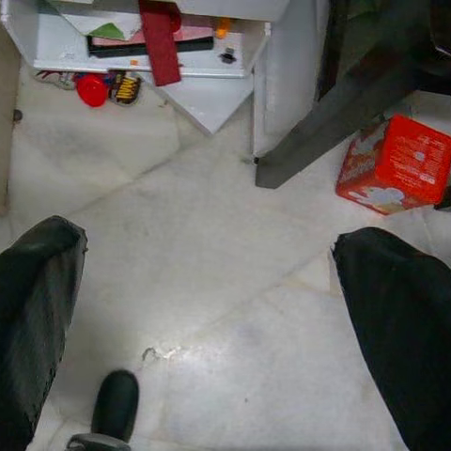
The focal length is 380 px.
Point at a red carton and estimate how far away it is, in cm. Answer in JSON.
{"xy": [396, 171], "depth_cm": 60.0}
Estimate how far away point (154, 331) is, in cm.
65.4
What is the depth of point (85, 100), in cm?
66.8
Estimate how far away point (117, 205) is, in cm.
67.1
